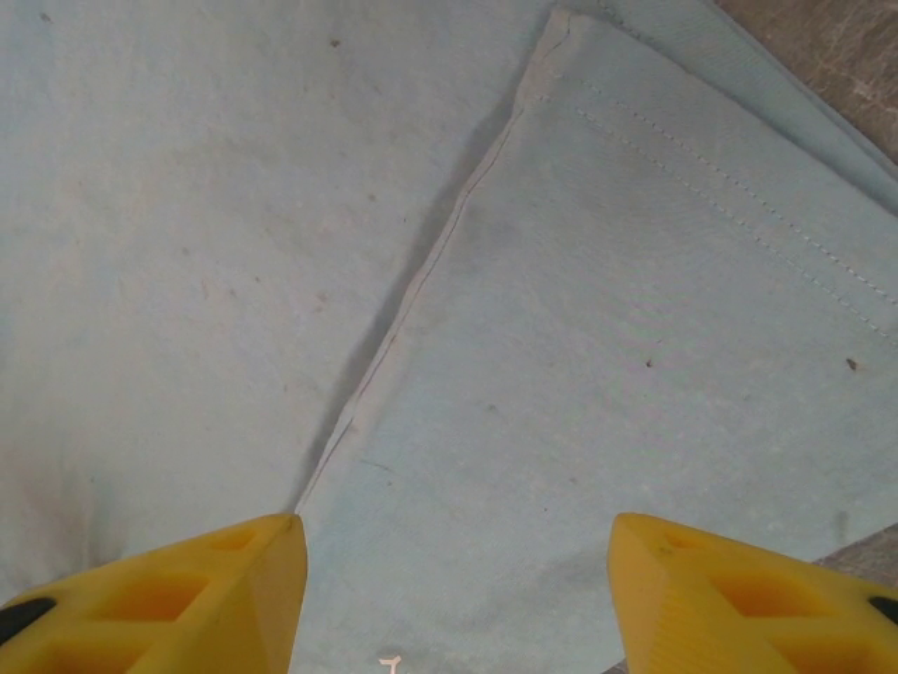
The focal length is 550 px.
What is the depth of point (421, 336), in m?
0.186
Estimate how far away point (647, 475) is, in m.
0.170
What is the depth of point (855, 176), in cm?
12.4
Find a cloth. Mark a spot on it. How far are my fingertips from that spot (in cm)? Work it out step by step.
Where the fingertips would meet: pixel (456, 538), depth ~ 9.3 cm
Cloth: pixel (647, 323), depth ~ 15.4 cm
Ahead = object depth - fingertip depth = 15.4 - 9.3 = 6.1 cm
Right of the fingertips ~ 5.4 cm
Down from the fingertips ~ -3.8 cm
Straight-line distance = sqrt(ahead**2 + right**2 + down**2) = sqrt(6.1**2 + 5.4**2 + (-3.8)**2) = 9.0 cm
